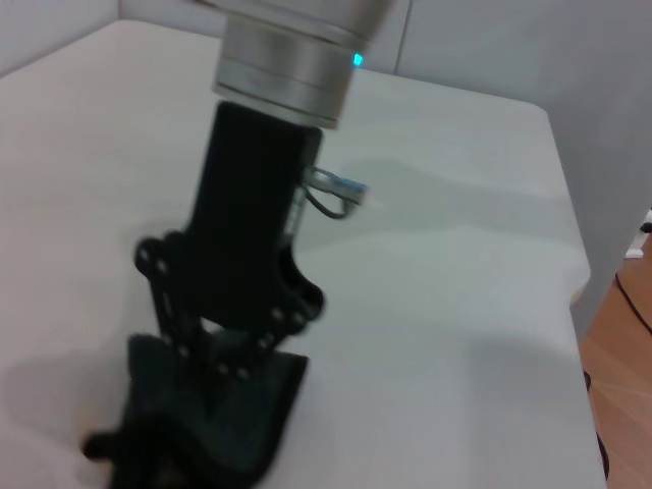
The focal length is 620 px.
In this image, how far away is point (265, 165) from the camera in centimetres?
26.3

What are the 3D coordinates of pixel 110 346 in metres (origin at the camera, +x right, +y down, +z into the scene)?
(-0.123, 0.059, 0.368)

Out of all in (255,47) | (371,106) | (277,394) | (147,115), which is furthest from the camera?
(371,106)

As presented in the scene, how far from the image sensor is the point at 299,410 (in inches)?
13.78

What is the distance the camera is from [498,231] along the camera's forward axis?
54.5cm

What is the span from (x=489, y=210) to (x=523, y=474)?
28.7 centimetres

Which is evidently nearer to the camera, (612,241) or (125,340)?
(125,340)

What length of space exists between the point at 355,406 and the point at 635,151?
0.661 meters

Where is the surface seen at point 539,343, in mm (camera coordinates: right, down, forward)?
(151, 66, 430)

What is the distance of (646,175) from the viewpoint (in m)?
0.853

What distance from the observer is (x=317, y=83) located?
10.34 inches

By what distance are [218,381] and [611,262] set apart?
0.794 metres

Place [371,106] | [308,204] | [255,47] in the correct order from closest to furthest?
[255,47], [308,204], [371,106]

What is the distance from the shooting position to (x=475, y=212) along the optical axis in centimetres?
56.6

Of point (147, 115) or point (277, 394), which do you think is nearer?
point (277, 394)

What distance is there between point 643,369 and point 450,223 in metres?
1.340

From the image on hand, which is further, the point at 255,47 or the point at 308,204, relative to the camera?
the point at 308,204

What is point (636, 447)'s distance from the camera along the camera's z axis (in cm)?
140.3

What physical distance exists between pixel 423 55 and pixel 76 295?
1.915 ft

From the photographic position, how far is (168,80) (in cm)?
70.8

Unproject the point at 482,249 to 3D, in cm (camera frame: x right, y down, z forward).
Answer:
(13.6, 0.2, 51.7)

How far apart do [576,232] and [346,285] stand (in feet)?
0.800

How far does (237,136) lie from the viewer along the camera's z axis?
26.2 centimetres
